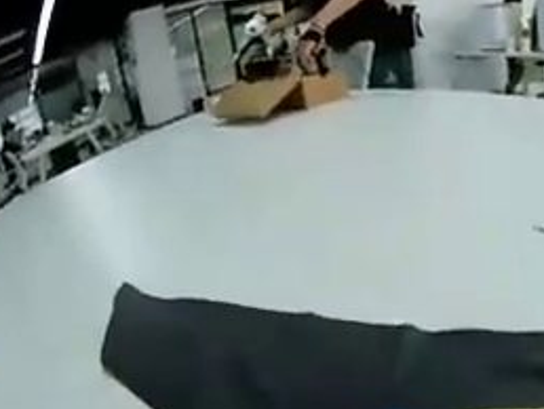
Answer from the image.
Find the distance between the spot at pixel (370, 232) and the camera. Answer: about 42.5 centimetres
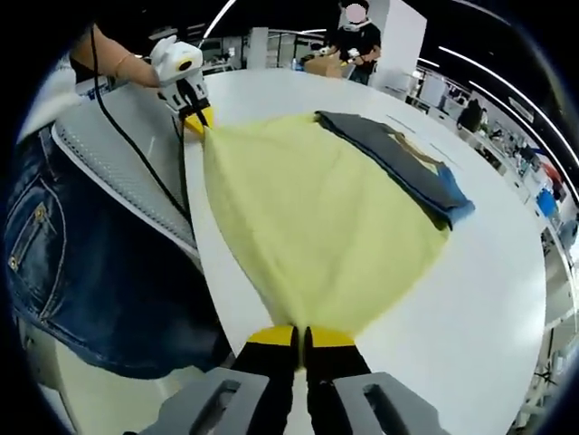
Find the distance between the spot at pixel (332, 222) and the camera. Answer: about 17.3 centimetres
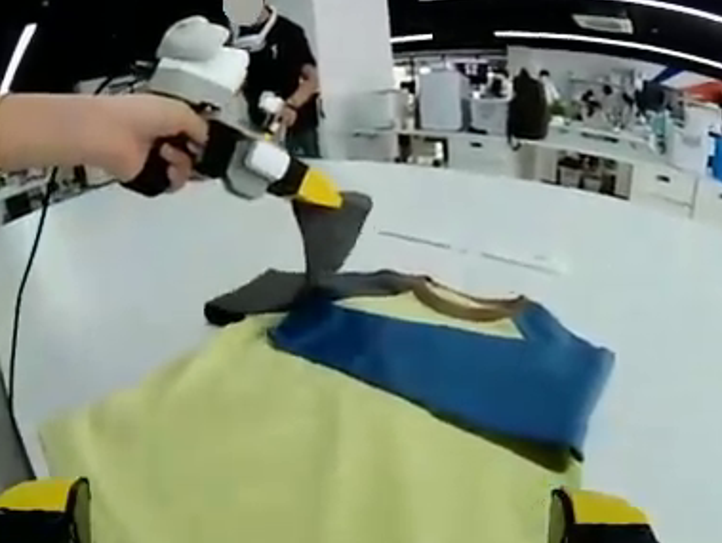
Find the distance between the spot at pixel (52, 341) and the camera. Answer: about 38.0 centimetres
